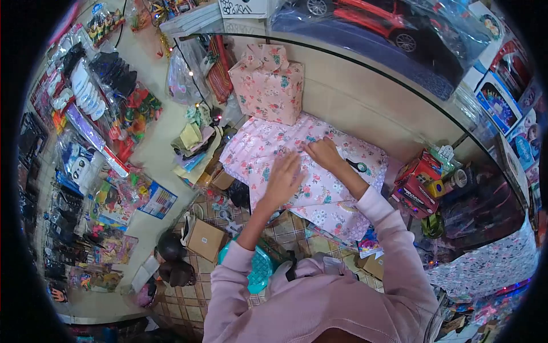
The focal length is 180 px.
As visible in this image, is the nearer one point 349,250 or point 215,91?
point 215,91

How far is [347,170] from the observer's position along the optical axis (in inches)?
17.72

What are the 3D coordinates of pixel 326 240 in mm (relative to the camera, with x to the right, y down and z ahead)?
(339, 584, 1339)

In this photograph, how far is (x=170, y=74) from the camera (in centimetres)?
55.7

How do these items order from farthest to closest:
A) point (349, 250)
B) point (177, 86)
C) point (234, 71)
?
point (349, 250) > point (177, 86) > point (234, 71)

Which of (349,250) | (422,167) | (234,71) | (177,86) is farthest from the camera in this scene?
(349,250)

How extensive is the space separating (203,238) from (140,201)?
1.857 feet

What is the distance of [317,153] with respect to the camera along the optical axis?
475 millimetres

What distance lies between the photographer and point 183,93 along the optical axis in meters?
0.621

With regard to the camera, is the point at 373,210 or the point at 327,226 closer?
the point at 373,210

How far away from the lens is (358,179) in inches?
17.14

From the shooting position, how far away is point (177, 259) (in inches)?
42.69

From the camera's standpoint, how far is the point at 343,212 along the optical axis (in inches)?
18.97

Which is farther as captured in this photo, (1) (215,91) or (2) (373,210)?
(1) (215,91)

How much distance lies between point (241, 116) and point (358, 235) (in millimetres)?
613

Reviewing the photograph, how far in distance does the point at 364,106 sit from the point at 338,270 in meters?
0.479

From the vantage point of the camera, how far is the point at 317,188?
481 mm

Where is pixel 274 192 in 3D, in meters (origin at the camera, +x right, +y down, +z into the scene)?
(-0.027, 0.052, 0.412)

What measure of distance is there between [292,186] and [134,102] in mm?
762

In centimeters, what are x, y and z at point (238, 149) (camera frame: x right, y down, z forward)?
(-15.7, -7.0, 57.2)

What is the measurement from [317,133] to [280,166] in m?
0.213

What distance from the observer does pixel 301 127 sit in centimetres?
60.3

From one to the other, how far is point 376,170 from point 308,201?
10.12 inches
